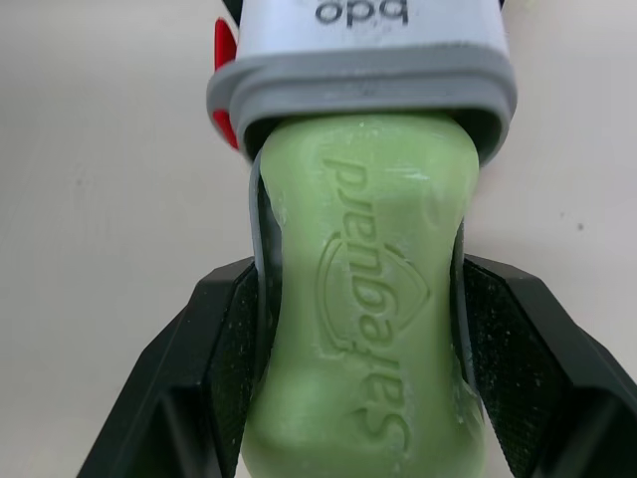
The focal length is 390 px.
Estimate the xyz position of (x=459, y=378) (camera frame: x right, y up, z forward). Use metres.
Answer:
(0.028, -0.028, 0.078)

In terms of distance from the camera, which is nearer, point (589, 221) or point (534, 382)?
point (534, 382)

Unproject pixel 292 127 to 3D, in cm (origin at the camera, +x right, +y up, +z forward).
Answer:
(-0.6, 2.3, 8.2)

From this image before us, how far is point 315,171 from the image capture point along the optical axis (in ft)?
0.26

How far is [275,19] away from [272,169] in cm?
3.0

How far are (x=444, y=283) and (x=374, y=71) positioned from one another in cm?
4.4

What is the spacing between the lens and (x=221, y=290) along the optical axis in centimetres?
7.7

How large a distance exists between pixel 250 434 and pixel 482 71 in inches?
3.34

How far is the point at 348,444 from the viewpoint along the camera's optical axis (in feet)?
0.23

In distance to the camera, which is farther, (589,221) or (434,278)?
(589,221)

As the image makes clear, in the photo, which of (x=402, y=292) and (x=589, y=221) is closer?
(x=402, y=292)

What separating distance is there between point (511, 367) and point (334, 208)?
4.4cm

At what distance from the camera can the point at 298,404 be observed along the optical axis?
0.07m

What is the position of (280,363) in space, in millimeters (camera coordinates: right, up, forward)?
(-8, -25, 78)

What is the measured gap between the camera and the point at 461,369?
0.08 metres

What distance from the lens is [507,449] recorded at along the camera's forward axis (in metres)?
0.07

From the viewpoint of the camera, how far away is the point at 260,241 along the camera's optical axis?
89mm

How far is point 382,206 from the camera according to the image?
0.07 meters

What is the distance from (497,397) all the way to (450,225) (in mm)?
35

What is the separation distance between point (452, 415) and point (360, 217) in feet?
0.14

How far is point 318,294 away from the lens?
7.6cm
